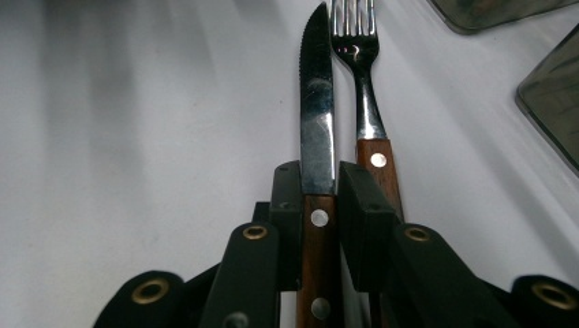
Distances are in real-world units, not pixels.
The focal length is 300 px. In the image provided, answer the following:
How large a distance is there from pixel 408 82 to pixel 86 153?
0.147m

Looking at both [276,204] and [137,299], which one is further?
[276,204]

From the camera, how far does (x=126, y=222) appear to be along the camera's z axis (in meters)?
0.113

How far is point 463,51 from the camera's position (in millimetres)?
146

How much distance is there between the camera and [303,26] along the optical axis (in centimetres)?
15.7

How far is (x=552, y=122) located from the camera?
0.385 feet

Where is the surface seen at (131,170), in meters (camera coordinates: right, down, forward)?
(-0.065, 0.003, 0.123)

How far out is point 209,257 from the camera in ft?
0.349

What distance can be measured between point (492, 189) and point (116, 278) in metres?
0.143

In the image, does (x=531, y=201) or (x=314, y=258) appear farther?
(x=531, y=201)

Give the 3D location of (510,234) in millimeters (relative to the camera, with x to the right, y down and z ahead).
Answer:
(80, 25, 106)

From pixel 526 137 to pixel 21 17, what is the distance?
263 mm

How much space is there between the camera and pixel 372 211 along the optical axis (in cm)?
6.7

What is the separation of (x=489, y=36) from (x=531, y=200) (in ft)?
0.290

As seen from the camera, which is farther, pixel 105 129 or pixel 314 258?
pixel 105 129

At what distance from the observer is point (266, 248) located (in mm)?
61

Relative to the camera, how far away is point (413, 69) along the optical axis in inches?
5.58

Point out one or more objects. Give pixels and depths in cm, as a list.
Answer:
- knife [316, 137]: 10.0 cm
- fork [365, 103]: 12.9 cm
